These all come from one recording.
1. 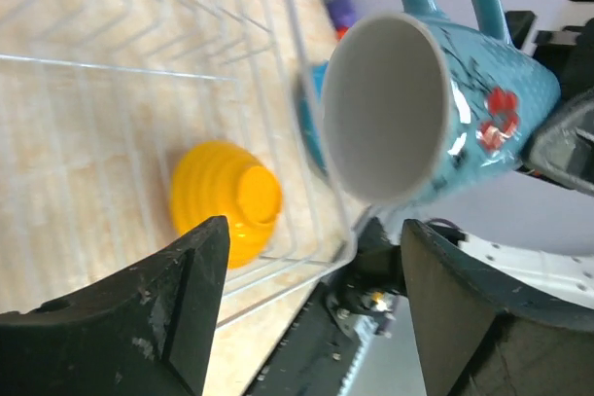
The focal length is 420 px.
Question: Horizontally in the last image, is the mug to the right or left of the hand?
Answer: right

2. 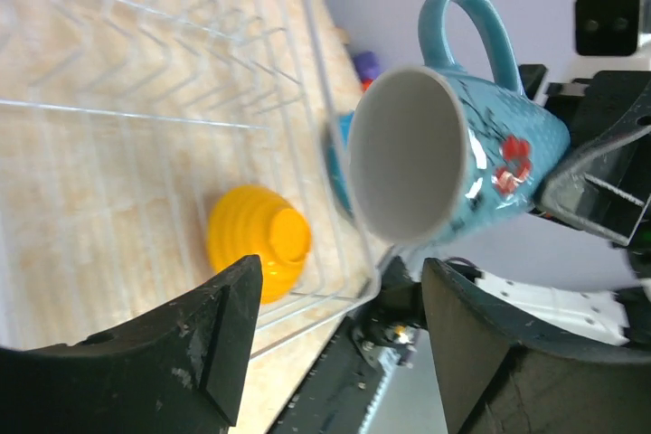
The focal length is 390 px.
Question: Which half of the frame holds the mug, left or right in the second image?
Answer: right

